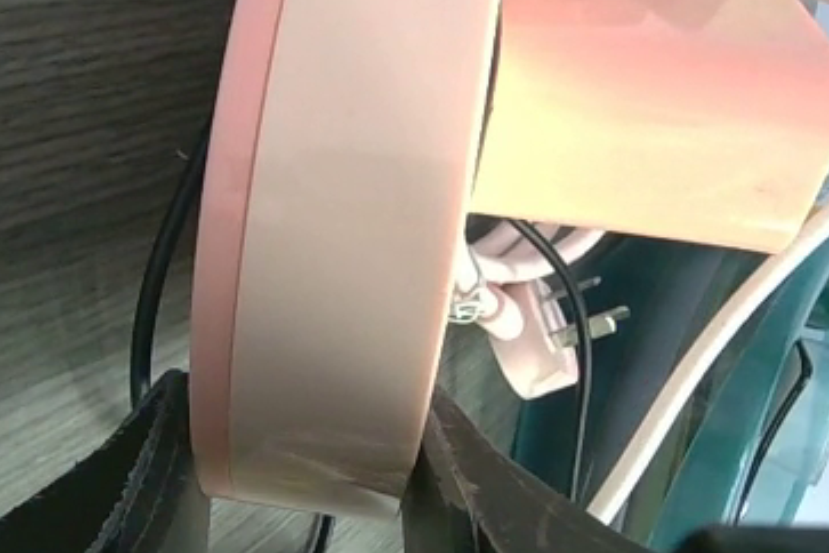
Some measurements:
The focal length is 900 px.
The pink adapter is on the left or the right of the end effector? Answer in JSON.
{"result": "right"}
